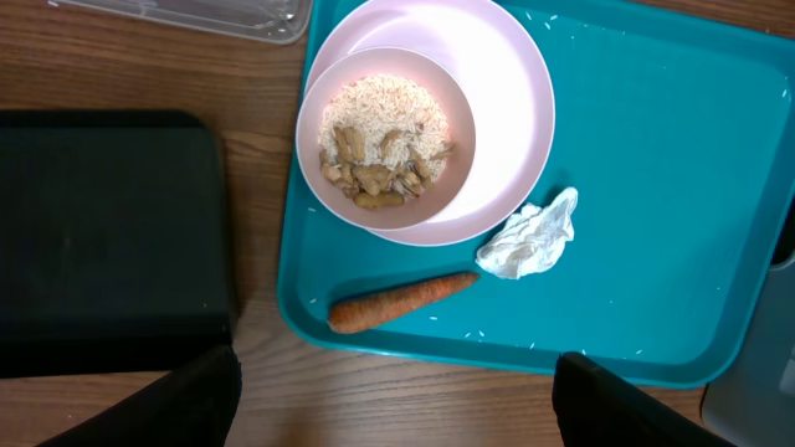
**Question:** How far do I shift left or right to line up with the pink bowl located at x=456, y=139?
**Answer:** Right by 4.1 cm

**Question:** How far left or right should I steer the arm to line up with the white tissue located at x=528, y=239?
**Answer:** Right by 10.4 cm

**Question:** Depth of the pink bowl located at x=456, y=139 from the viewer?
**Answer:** 28.9 cm

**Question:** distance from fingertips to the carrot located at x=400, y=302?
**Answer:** 22.9 cm

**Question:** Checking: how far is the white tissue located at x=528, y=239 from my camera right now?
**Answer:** 32.1 cm

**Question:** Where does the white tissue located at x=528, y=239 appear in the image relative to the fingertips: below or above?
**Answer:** Above

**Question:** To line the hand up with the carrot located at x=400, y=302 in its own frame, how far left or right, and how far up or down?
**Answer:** Right by 0.2 cm, then down by 12.5 cm

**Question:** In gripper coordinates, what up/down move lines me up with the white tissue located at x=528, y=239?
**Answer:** Down by 8.0 cm

